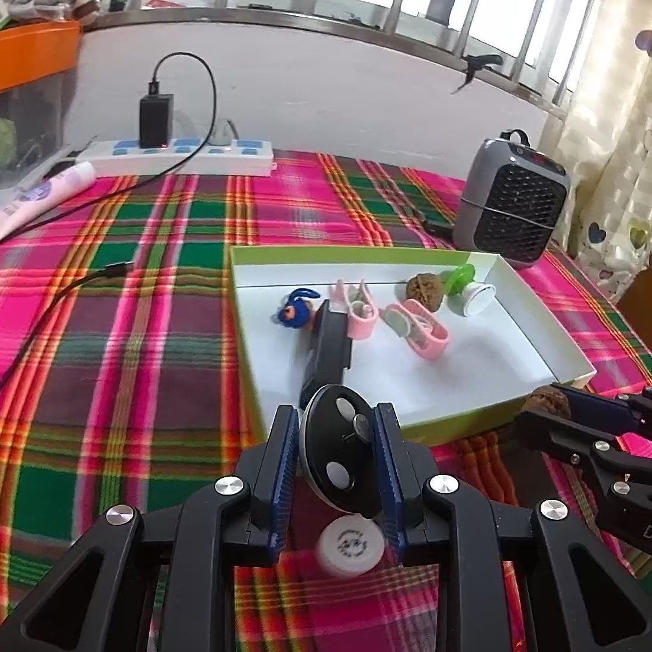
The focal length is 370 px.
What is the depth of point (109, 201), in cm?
31.3
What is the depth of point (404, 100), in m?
0.542
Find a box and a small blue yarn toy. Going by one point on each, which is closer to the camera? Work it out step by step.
Box: at (513, 348), depth ≈ 27.2 cm
Small blue yarn toy: at (296, 313), depth ≈ 22.5 cm
Comparison: 22.5 < 27.2
Answer: small blue yarn toy
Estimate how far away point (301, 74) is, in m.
0.482
